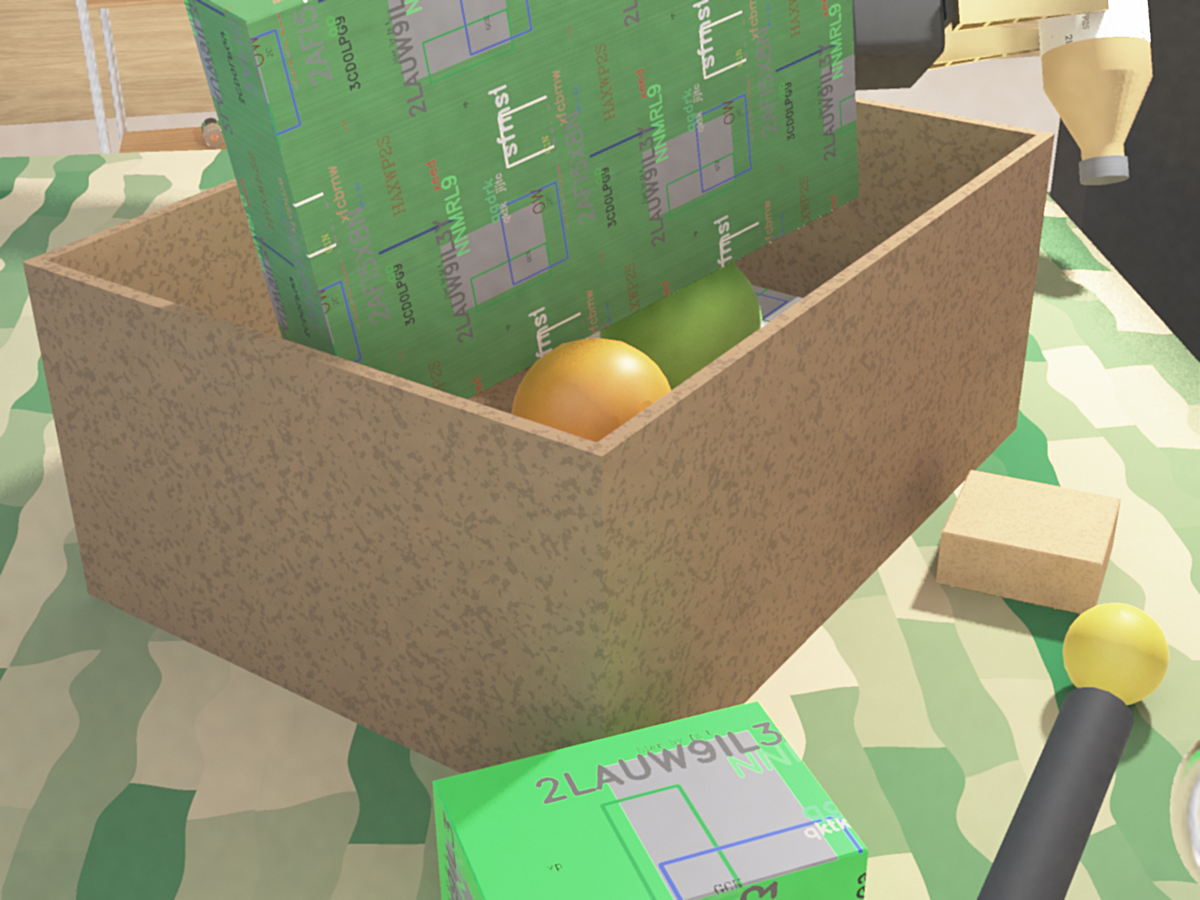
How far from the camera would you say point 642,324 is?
0.764 m

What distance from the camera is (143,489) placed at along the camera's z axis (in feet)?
2.333

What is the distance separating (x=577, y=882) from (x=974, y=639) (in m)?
0.285

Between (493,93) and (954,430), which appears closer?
(493,93)

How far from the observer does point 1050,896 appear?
451mm

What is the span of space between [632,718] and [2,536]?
38.0cm

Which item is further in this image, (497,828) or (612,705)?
(612,705)

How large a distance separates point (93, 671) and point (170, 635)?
3.9cm

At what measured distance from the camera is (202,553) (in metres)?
0.705

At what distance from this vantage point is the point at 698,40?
2.257 ft

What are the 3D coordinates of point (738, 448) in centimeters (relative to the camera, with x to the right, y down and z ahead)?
(5.3, -0.1, 62.5)

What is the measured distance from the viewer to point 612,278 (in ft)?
2.353

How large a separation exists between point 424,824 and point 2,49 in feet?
11.402

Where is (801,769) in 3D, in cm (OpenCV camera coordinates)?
(7.0, 11.1, 56.6)

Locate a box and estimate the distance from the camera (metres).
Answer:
(1028,542), 0.753 metres

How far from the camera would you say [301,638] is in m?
0.688

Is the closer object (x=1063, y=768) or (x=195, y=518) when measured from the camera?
(x=1063, y=768)

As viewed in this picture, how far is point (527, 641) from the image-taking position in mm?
603
